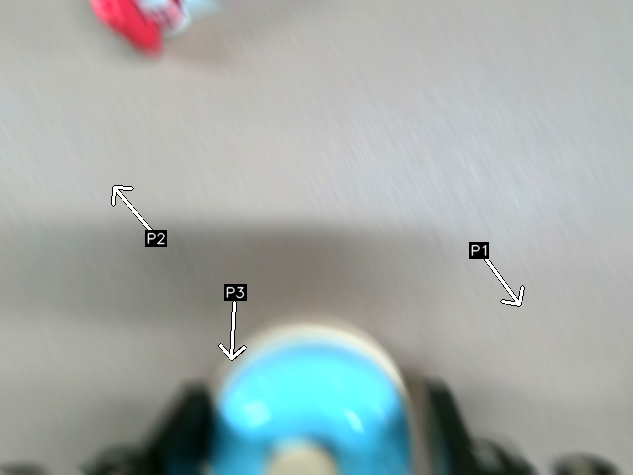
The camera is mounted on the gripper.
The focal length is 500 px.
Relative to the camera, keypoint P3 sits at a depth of 17 centimeters.
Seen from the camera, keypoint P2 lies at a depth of 17 centimeters.
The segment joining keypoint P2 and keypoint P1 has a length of 14 centimeters.
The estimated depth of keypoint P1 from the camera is 16 centimeters.
